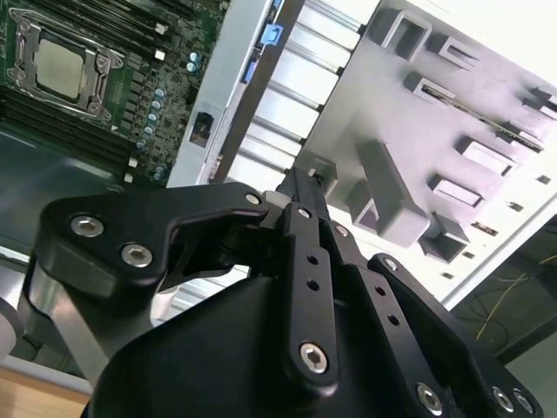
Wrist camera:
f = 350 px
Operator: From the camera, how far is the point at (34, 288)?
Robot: 7.8 cm
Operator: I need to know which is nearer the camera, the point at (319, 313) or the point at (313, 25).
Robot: the point at (319, 313)
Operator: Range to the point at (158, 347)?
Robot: 6.1 cm
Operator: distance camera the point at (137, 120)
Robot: 34.5 cm
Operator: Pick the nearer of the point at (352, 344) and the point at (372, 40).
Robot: the point at (352, 344)
